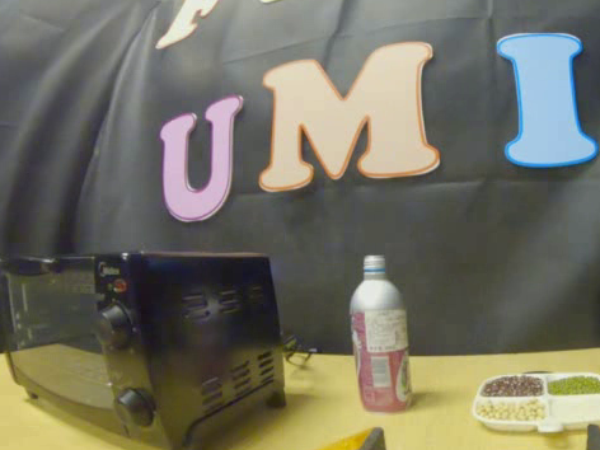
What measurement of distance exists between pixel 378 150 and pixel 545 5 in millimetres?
507

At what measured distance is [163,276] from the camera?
1.220 feet

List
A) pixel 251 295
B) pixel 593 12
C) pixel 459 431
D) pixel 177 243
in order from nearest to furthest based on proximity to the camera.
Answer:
pixel 459 431 → pixel 251 295 → pixel 593 12 → pixel 177 243

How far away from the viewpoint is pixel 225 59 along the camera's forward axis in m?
1.043

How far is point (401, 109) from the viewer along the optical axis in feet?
2.554

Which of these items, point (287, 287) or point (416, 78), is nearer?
point (416, 78)

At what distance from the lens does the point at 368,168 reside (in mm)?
803

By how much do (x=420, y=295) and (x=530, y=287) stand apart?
21.0 centimetres

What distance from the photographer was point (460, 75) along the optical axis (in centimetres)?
73.0

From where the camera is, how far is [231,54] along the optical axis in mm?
1035

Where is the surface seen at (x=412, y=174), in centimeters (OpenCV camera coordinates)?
(20.7, -10.9, 76.2)

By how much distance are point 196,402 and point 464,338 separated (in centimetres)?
54.5

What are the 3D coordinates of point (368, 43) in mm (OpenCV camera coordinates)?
(104, -451, 835)

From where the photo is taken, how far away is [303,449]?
0.361 metres

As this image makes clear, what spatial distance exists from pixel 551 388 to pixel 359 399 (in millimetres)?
254

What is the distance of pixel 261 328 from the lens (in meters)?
0.509

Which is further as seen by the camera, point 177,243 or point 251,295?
point 177,243

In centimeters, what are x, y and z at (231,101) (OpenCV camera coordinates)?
(-19.6, -34.0, 99.5)

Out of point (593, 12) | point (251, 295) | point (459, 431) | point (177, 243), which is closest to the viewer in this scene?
point (459, 431)

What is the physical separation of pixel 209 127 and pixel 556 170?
81.2 centimetres

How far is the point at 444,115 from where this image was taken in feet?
2.426

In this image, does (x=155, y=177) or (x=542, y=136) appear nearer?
(x=542, y=136)

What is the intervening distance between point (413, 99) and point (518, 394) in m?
0.638
